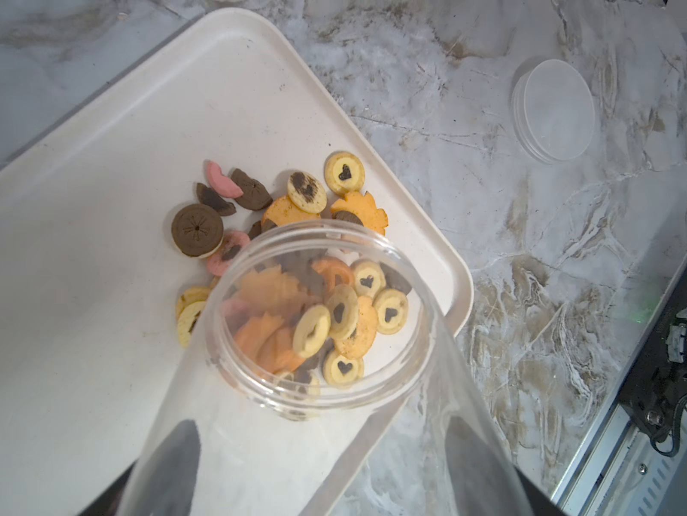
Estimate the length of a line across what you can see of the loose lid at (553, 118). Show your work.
Real span: about 9.2 cm
Opposite edges: (547, 60), (559, 162)
Apparent span = sqrt((559 - 547)^2 + (162 - 60)^2) = 103 px
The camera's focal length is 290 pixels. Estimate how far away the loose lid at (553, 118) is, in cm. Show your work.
Depth = focal length * real span / apparent span = 290 * 9.2 / 103 = 25.9 cm
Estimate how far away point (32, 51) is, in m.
0.164
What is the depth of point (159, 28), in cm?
18.2
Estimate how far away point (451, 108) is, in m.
0.242
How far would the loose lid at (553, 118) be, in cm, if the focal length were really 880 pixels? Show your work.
Depth = focal length * real span / apparent span = 880 * 9.2 / 103 = 78.6 cm
